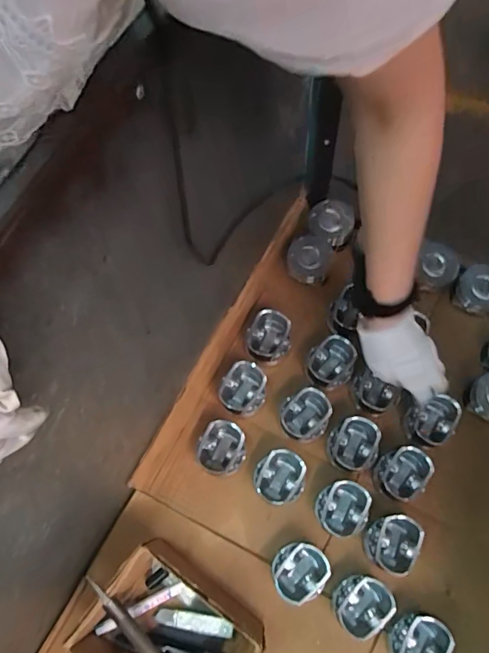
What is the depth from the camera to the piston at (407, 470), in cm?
63.1
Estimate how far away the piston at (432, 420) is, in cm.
65.0
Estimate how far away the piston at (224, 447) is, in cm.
65.5
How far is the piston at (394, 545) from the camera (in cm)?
61.2
